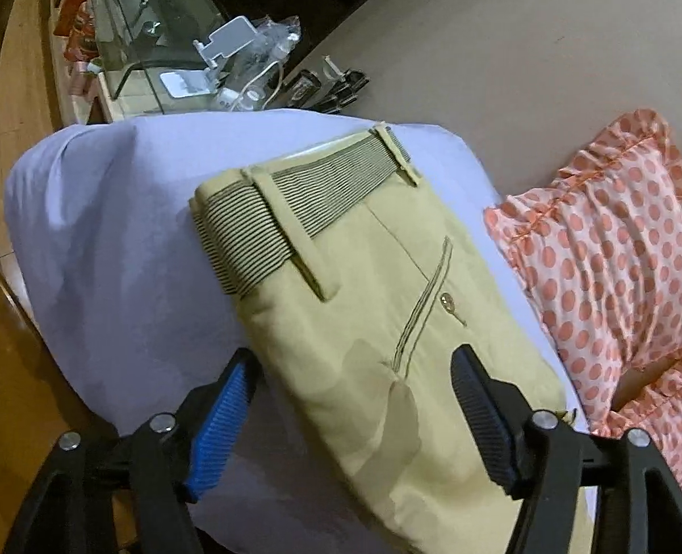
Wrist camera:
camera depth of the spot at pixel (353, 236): 0.158 metres
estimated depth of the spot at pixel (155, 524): 0.045 metres
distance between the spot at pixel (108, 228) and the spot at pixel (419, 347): 0.151 metres
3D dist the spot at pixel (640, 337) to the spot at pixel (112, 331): 0.745 metres
